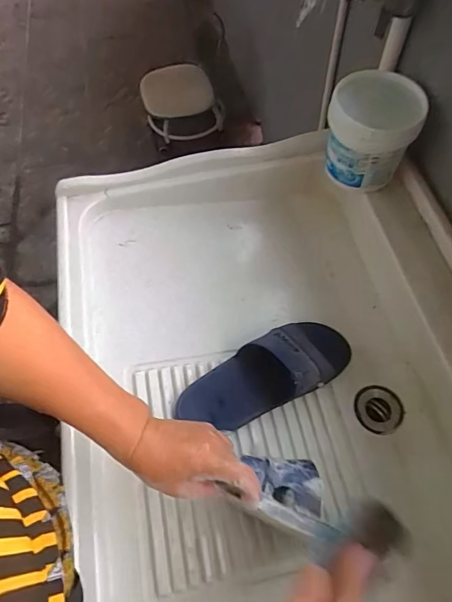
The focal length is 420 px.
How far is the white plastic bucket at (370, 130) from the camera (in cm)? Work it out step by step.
Edge pixels: (375, 69), (375, 190)
Real size: about 17.4 cm
Size in the image = 190 - 69 = 121 px
Distance from the camera = focal length * real size / size in the image = 420 * 17.4 / 121 = 60.4 cm
